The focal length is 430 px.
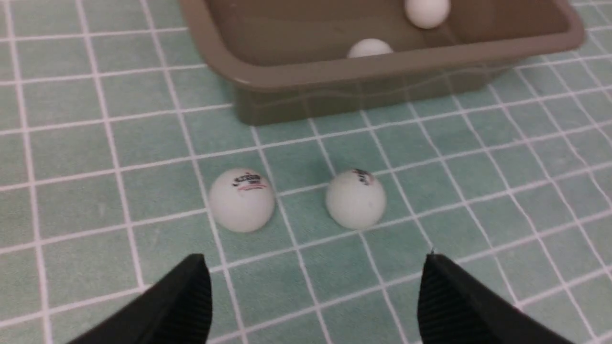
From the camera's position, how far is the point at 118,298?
0.234 meters

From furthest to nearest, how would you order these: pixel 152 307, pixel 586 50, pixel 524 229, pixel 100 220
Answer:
pixel 586 50
pixel 524 229
pixel 100 220
pixel 152 307

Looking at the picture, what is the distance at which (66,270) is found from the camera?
234 millimetres

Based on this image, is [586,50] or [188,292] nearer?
[188,292]

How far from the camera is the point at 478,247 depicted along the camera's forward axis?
315 mm

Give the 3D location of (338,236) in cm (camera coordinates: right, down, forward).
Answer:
(2.1, 3.9, 28.9)

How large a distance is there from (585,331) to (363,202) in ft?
0.626

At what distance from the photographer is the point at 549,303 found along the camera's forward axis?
0.308 m

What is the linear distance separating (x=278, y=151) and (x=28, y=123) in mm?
159

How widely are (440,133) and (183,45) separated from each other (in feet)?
0.716

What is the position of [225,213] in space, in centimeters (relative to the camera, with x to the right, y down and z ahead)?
(-4.7, 2.1, 24.9)

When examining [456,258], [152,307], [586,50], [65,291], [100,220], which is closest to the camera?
[152,307]

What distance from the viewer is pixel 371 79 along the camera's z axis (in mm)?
246

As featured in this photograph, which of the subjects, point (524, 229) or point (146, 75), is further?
point (524, 229)

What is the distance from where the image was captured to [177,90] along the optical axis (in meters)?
0.313

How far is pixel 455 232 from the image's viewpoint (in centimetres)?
31.6

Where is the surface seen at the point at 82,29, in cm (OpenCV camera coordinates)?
(-16.4, -10.8, 31.7)

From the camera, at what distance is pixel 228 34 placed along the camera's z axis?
1.149ft

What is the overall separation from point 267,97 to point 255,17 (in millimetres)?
141

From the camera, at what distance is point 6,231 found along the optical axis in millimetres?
236

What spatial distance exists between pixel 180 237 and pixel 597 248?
32.0cm

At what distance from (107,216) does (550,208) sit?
0.329 metres
